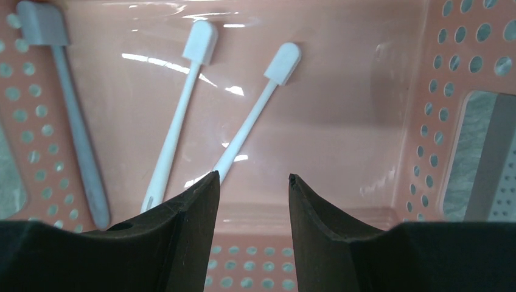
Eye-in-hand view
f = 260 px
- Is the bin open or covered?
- open
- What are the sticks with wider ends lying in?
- a pinkish bin with holes
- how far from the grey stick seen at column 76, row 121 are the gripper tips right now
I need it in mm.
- 157 mm
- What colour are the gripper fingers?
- black
